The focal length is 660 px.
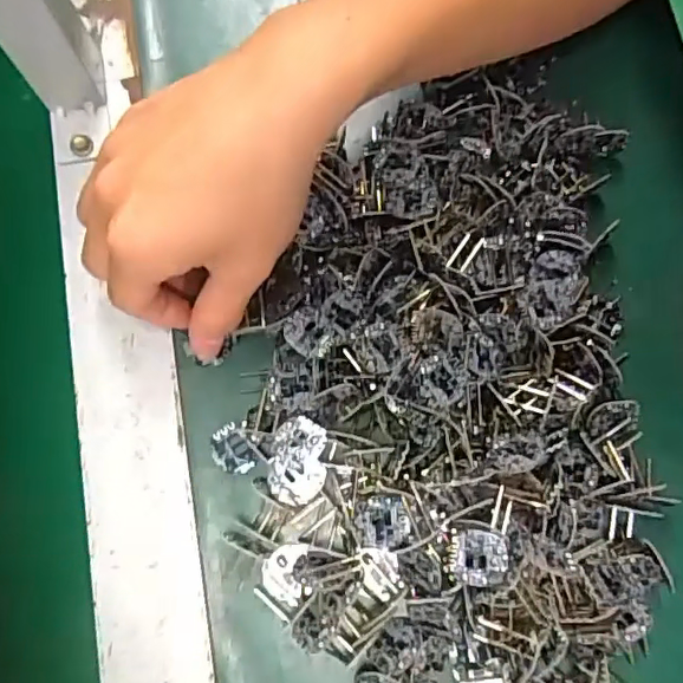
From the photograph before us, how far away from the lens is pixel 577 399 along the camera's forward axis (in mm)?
305

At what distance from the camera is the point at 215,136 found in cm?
23.5

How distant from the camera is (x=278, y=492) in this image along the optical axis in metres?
0.290

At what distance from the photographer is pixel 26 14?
28.4cm

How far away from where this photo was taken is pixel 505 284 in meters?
0.314

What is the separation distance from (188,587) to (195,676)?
0.037 meters

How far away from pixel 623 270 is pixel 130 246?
23.5 centimetres

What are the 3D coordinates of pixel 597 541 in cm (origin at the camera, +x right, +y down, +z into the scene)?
(11.4, 8.9, 29.6)

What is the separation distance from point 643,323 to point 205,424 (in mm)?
221

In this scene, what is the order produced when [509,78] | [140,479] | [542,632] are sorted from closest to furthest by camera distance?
[542,632] < [140,479] < [509,78]

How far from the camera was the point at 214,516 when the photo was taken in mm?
312

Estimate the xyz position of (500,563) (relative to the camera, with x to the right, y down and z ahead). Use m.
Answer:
(0.067, 0.093, 0.278)

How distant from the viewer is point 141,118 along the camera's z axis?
0.260 m

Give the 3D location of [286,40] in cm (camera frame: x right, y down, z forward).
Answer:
(-2.0, -10.8, 23.8)

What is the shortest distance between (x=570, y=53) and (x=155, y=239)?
0.249 metres

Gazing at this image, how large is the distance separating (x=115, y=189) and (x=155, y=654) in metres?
0.202

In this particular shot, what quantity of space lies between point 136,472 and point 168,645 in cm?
7.9

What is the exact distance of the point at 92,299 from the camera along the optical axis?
328 mm

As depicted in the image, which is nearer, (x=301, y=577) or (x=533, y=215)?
(x=301, y=577)

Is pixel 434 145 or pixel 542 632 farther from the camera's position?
pixel 434 145

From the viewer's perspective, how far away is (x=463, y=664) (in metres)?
0.290

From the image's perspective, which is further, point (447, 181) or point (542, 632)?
point (447, 181)

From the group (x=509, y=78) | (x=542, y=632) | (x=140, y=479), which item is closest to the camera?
(x=542, y=632)
